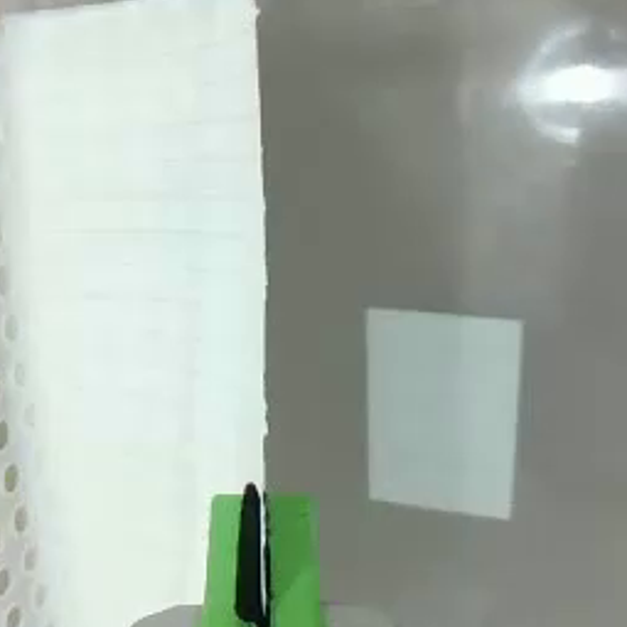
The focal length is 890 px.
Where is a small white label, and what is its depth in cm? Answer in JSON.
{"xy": [446, 409], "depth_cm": 20.0}
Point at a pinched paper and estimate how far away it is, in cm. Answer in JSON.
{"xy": [138, 335], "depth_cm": 21.0}
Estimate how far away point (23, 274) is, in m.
0.213
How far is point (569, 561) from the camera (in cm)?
20.1
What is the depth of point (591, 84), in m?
0.164
